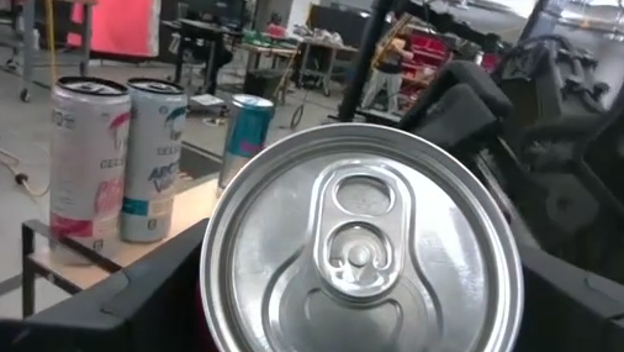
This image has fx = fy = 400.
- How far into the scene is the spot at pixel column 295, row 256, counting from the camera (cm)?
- About 7.7 cm.
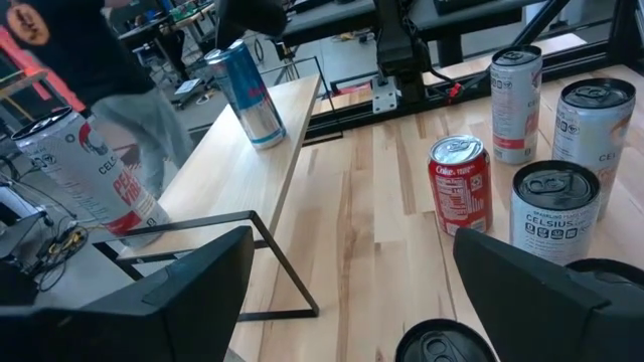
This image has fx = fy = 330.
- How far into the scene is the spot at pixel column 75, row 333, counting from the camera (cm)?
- About 3.9 cm.
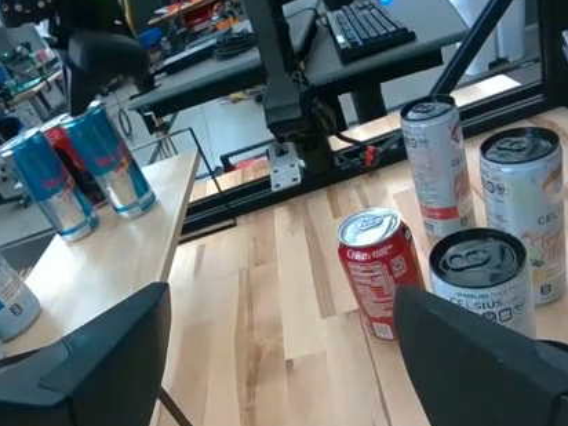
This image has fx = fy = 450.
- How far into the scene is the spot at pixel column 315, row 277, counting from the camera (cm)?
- About 55.7 cm.
